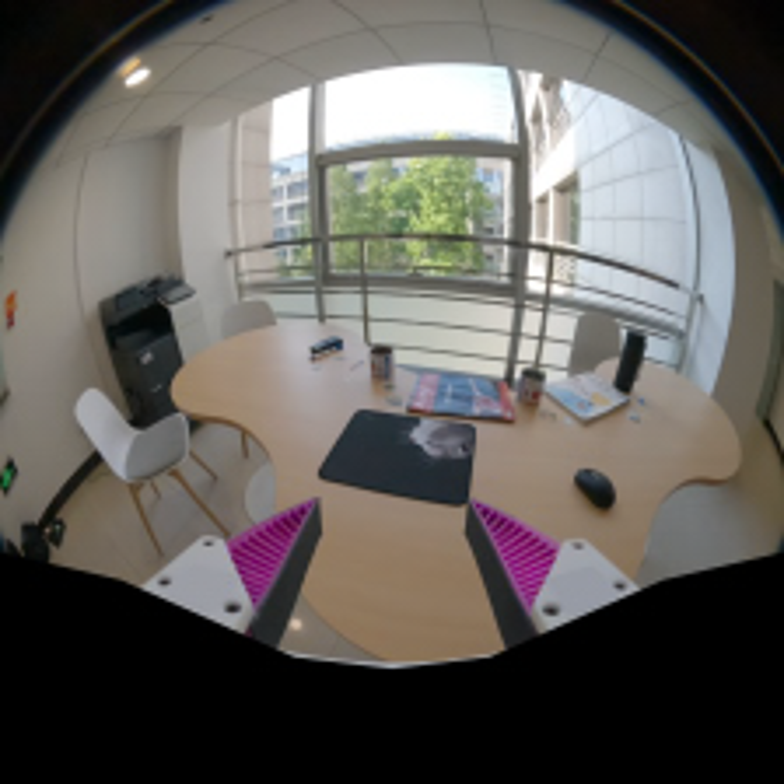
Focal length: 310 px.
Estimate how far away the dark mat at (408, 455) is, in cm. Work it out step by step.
Actual size ≈ 28.5 cm
Endpoints: (338, 444), (469, 466)
Size in pixels = √((469 − 338)² + (466 − 444)²) = 133 px
Distance from the camera = focal length × actual size / size in pixels = 310 × 28.5 / 133 = 66.4 cm
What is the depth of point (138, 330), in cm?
150.8
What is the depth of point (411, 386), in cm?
88.9
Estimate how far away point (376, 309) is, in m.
2.279
